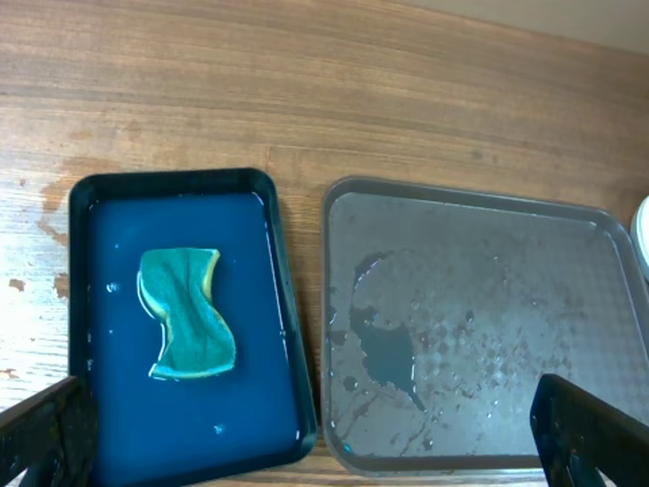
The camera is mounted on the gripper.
1. Could you check if the point at (129, 183) is closer to the camera than 0.3 meters?
Nope
2. Could you check if the point at (307, 287) is closer to the camera than 0.2 meters?
Nope
3. Could you check if the point at (306, 66) is closer to the camera than 0.38 meters?
Nope
4. Could you check if the point at (602, 286) is closer to the camera than 0.24 meters?
Nope
5. Could you check if the point at (138, 131) is closer to the camera than 0.2 meters?
Nope
